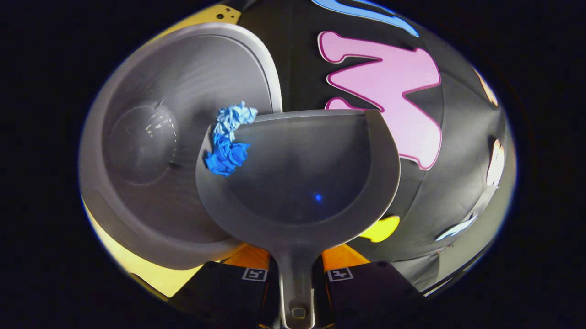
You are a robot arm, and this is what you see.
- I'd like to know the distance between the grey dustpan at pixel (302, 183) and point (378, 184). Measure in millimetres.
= 75
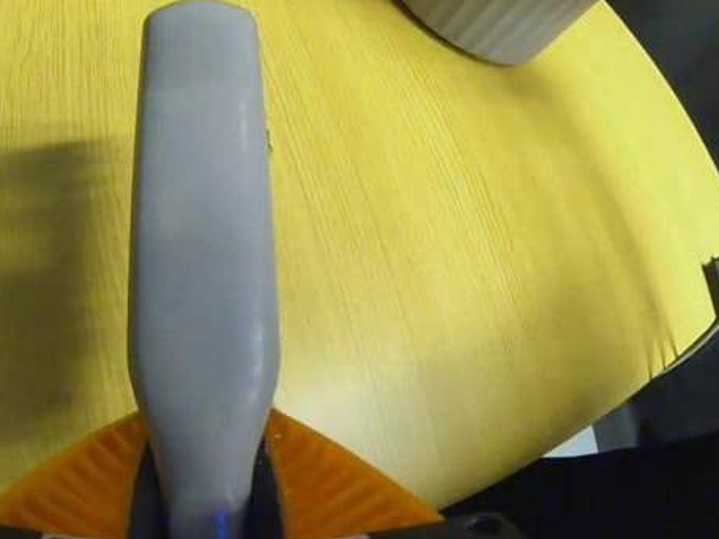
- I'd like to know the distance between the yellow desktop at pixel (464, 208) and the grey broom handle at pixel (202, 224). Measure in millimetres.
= 258
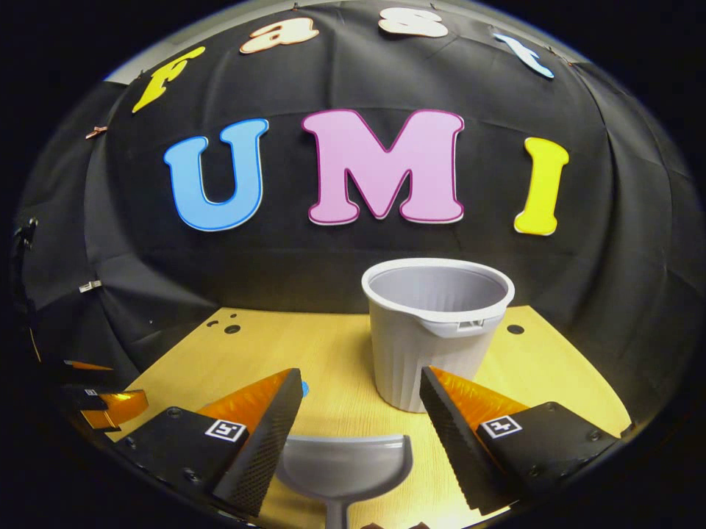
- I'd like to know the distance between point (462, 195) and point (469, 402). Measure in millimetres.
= 511
